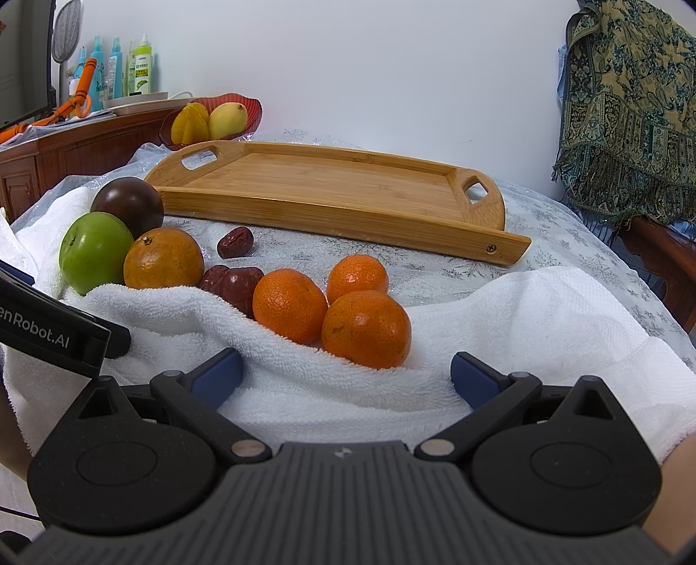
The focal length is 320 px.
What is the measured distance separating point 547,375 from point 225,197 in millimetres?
264

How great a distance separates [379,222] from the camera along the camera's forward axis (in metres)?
0.241

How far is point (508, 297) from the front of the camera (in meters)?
0.182

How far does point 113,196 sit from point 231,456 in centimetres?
23.0

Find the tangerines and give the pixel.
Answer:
[331,304]

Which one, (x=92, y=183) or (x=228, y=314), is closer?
(x=228, y=314)

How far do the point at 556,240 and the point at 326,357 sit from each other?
31.3cm

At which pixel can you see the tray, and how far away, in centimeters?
(339, 213), 24.3 centimeters

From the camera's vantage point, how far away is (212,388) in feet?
0.341

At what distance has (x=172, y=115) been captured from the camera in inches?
22.97

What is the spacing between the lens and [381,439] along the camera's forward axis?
0.110 m

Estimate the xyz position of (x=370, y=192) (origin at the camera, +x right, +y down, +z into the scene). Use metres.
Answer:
(0.027, -0.091, 0.338)

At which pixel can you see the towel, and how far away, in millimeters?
(522, 313), 177 millimeters

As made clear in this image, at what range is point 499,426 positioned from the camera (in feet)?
0.210

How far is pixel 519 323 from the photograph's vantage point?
6.76 inches

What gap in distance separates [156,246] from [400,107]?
0.703m

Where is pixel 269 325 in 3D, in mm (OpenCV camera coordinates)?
(-36, 23, 150)

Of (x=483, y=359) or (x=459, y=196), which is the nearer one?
(x=483, y=359)

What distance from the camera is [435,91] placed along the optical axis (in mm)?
659

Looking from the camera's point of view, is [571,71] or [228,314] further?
[571,71]
